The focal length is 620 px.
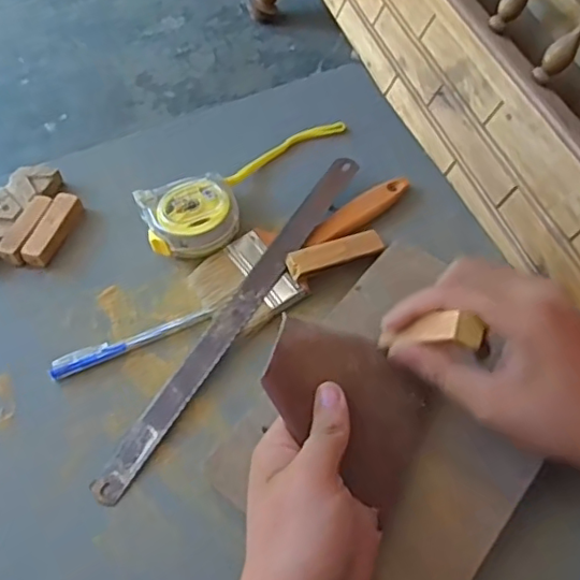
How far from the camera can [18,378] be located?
42.8 centimetres

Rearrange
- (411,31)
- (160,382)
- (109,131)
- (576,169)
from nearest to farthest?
(160,382)
(576,169)
(411,31)
(109,131)

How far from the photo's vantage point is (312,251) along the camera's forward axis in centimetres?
44.3

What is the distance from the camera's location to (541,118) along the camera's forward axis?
2.439 ft

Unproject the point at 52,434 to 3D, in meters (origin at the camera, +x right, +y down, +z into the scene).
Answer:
(-0.156, 0.095, 0.405)

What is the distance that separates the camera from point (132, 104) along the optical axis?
1236 millimetres

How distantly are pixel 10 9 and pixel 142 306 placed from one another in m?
1.24

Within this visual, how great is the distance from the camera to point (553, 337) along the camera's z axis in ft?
1.00

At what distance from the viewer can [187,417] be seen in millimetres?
414

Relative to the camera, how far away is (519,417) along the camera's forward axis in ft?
1.03

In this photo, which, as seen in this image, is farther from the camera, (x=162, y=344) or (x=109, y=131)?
(x=109, y=131)

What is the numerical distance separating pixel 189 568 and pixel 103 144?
3.250 feet

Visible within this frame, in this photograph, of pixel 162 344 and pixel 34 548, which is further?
pixel 162 344

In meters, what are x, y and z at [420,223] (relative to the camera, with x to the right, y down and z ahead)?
(0.104, -0.053, 0.495)

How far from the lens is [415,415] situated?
1.211ft

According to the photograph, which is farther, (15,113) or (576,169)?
(15,113)

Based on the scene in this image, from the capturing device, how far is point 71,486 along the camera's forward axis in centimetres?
38.7

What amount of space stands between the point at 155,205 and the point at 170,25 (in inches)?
40.93

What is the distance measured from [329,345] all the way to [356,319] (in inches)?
2.40

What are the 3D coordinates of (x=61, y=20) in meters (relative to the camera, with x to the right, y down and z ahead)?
(-0.505, -0.595, 1.369)

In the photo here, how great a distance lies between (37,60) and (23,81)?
6.6cm

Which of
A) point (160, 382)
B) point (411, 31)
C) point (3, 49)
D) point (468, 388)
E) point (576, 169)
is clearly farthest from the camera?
point (3, 49)

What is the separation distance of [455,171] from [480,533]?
60.7 centimetres
